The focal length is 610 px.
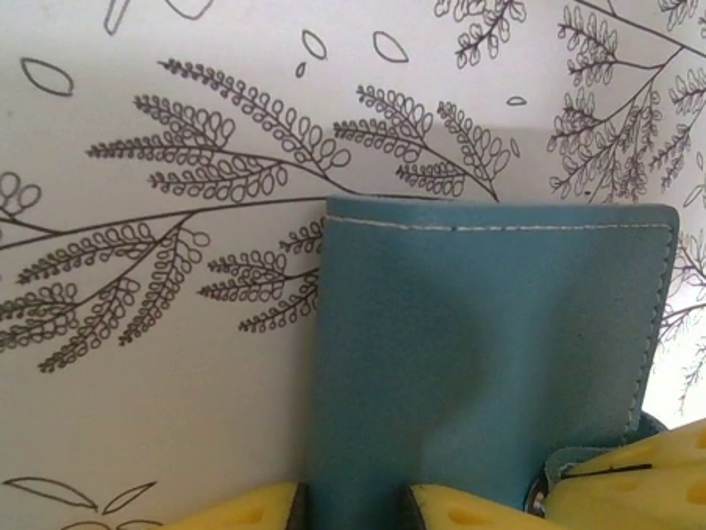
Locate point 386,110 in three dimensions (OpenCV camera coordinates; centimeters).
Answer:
(0.5, -2.3, 9.4)

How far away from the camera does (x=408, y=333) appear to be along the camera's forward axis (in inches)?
3.33

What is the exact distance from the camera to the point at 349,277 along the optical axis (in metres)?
0.08

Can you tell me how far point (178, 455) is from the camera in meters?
0.08

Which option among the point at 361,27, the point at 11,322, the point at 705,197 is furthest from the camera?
the point at 705,197

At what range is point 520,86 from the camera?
0.359 ft

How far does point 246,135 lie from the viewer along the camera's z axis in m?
0.08

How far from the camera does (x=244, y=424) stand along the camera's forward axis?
3.46 inches

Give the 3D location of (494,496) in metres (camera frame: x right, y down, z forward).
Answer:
(0.024, 0.039, 0.101)

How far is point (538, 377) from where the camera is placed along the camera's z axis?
99 mm

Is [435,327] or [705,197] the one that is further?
[705,197]

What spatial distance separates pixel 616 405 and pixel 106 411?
0.293ft

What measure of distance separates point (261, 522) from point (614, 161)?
0.10 metres

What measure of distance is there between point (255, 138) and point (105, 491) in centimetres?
5.0

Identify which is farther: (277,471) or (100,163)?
(277,471)

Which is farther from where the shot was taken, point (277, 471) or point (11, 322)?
point (277, 471)

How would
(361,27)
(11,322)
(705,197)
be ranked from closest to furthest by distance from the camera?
1. (11,322)
2. (361,27)
3. (705,197)

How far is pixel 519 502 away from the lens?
0.343ft

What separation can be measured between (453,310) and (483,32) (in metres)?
0.05

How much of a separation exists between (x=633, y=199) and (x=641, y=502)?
0.07 m

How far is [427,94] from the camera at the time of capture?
98mm

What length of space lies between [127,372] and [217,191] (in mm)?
26

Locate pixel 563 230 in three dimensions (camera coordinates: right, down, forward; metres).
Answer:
(0.033, -0.005, 0.095)
